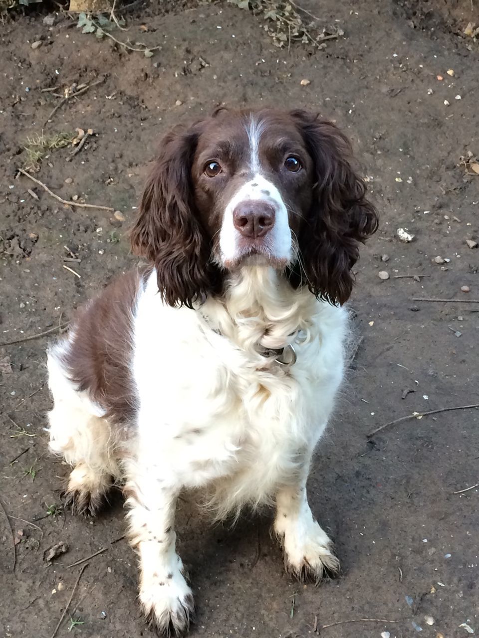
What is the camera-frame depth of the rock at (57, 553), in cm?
292.5
